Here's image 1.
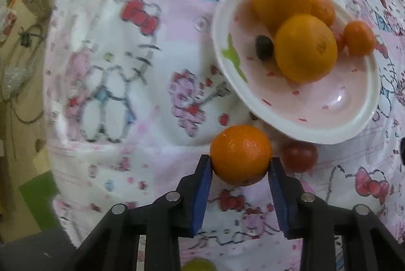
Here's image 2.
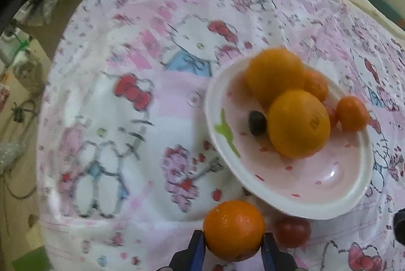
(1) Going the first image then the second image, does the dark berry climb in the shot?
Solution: no
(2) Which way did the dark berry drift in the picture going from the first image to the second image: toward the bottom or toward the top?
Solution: toward the bottom
